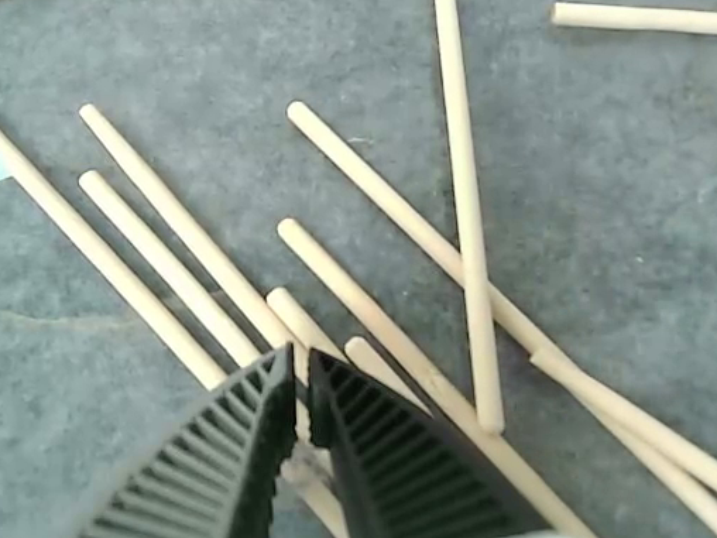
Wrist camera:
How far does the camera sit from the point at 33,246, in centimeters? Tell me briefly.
In camera coordinates, the point at 33,246 has a depth of 15.4 cm.
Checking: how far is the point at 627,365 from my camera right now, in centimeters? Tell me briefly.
The depth of the point at 627,365 is 14.9 cm.
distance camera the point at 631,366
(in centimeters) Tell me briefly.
Looking through the camera, the point at 631,366 is about 14.9 cm away.
